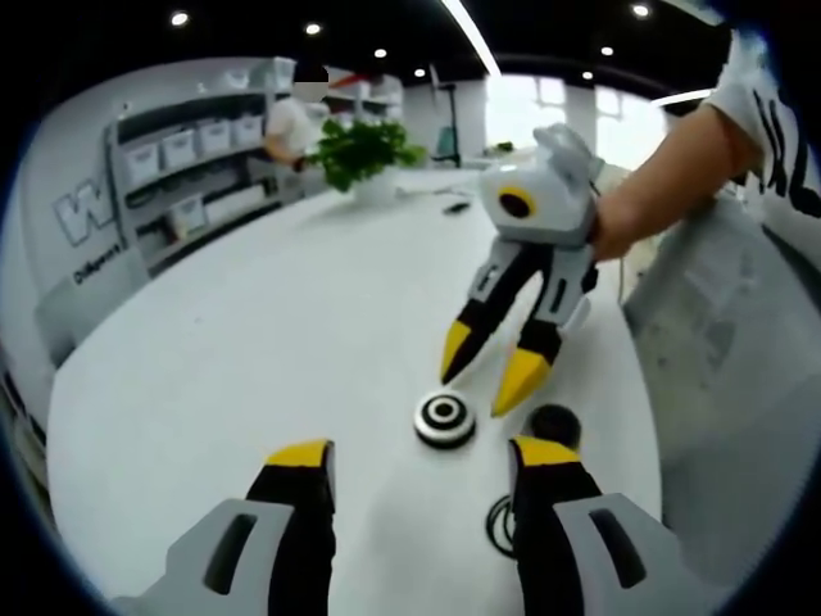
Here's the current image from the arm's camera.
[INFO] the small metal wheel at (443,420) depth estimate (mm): 168
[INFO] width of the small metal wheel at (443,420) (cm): 4.0
